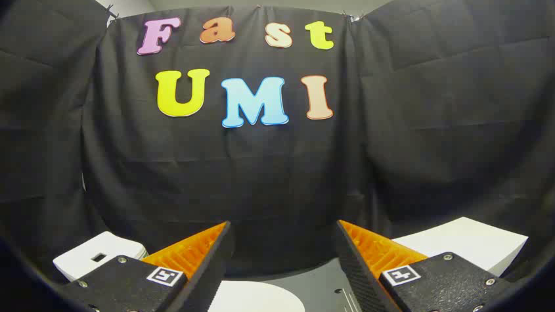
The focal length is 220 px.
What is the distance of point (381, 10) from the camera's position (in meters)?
0.976

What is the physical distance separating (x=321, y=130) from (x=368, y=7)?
253.2 cm

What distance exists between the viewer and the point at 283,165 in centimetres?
115.4

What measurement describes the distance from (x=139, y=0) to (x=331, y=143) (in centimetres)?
343.6

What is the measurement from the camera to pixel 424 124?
0.791 meters

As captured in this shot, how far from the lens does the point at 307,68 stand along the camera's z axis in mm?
1203

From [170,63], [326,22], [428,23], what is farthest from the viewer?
[326,22]

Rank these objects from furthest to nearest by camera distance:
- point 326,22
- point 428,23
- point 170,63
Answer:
point 326,22 → point 170,63 → point 428,23

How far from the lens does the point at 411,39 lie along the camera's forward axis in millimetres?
828

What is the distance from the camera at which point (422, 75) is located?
2.601ft

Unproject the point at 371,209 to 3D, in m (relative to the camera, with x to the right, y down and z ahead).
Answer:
(0.537, 0.368, 1.138)

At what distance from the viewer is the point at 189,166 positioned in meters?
1.074

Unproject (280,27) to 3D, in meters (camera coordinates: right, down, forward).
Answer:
(0.010, -0.983, 1.209)

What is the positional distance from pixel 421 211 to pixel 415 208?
0.114 ft

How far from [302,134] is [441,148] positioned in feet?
2.387

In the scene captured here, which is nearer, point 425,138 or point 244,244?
point 425,138

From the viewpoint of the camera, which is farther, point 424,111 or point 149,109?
point 149,109

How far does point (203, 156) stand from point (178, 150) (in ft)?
0.462

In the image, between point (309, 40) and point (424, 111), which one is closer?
point (424, 111)

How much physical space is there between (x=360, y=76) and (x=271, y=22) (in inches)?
29.62

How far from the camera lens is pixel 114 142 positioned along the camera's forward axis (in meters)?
0.966

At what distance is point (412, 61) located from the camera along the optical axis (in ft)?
2.754

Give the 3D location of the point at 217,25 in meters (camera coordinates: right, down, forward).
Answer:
(-0.433, -1.014, 1.182)
